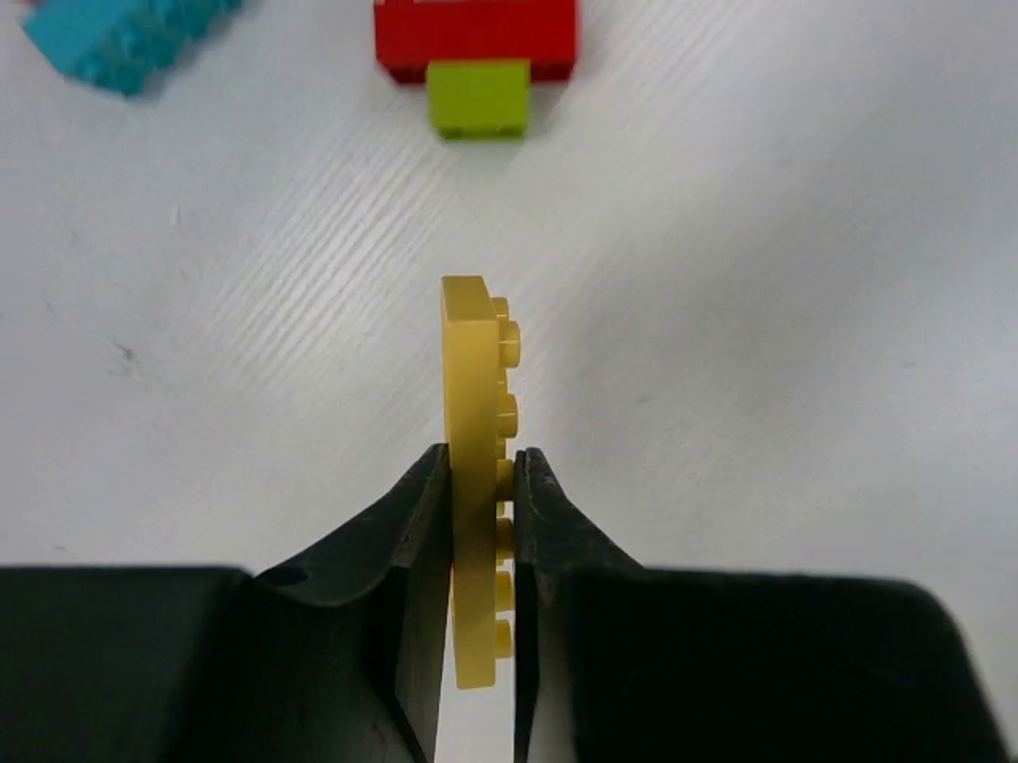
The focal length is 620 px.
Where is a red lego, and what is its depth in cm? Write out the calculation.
Location: (419, 32)
Endpoints: (376, 42), (578, 42)
Size in the image = 578 - 376 = 202 px
Actual size ~ 6.0 cm
Depth = focal length * actual size / size in the image = 620 * 6.0 / 202 = 18.4 cm
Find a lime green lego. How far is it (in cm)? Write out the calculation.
Location: (479, 99)
Endpoints: (428, 99), (528, 99)
Size in the image = 528 - 428 = 100 px
Actual size ~ 3.0 cm
Depth = focal length * actual size / size in the image = 620 * 3.0 / 100 = 18.6 cm
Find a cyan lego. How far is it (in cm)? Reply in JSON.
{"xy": [107, 43], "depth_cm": 19.1}
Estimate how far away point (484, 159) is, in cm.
21.8
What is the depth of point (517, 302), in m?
0.23
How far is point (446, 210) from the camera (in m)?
0.22
